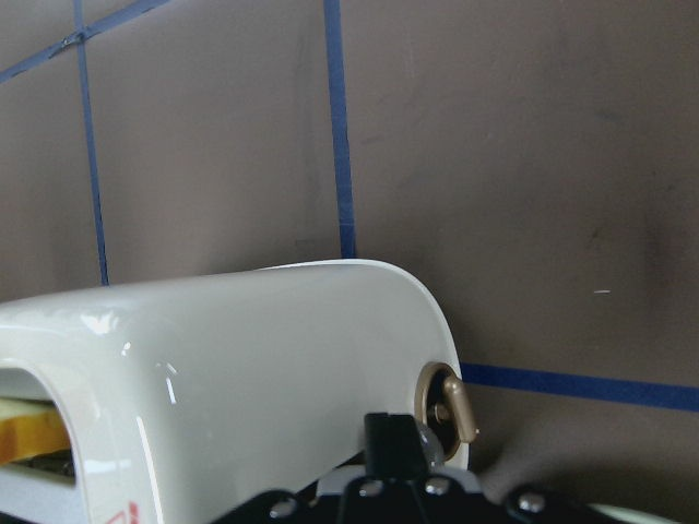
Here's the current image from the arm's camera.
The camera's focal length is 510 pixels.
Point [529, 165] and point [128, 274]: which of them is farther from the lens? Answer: point [128, 274]
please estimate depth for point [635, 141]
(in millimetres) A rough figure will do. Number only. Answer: 200
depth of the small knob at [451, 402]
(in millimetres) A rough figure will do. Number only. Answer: 207
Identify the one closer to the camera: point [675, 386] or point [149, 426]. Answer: point [149, 426]
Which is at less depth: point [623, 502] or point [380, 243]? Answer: point [623, 502]
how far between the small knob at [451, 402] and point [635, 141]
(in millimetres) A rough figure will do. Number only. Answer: 127
